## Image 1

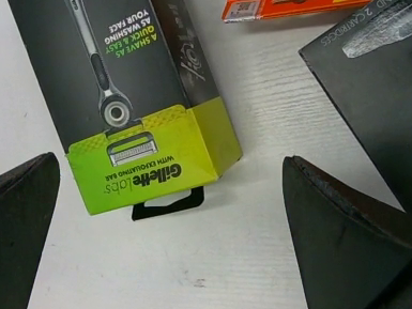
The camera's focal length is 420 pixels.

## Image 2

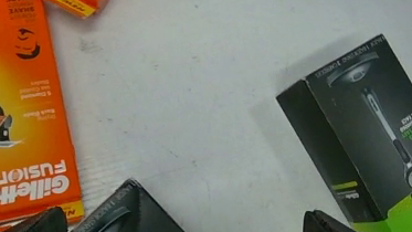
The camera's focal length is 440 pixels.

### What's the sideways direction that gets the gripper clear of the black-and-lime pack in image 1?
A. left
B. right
B

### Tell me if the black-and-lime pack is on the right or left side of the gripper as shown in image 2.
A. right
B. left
A

